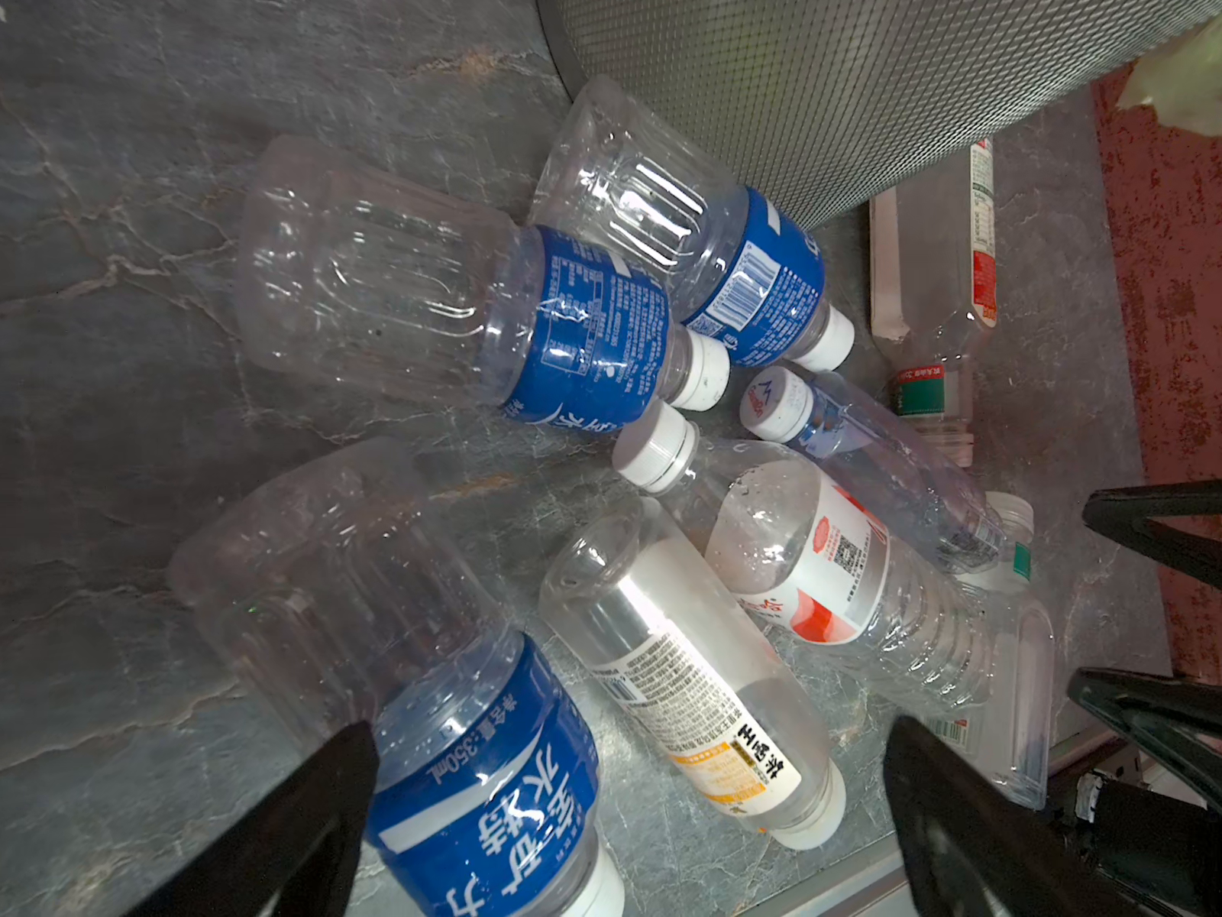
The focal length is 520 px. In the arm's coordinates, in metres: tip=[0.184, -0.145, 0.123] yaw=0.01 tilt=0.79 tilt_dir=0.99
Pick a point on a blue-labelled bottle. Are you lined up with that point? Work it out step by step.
Blue-labelled bottle: at (399, 294)
Spot straight below the gripper: (521, 682)
Error right in the image: about -0.038 m
Error up in the image: about 0.096 m
Image right, in the arm's axes = (cos(yaw), sin(yaw)) = (cos(0.01), sin(0.01)) = (1.000, 0.010)
Image up, in the arm's axes = (-sin(yaw), cos(yaw)) = (-0.010, 1.000)
Move = error right * image right + error up * image up = -0.038 * (1.000, 0.010) + 0.096 * (-0.010, 1.000) = (-0.039, 0.096) m
New position = tip + move = (0.184, -0.145) + (-0.039, 0.096) = (0.145, -0.049) m
Length of the move = sqrt((-0.039)^2 + 0.096^2) = 0.104 m
Lined up (within 0.02 m)? 0.104 >= 0.02, so no
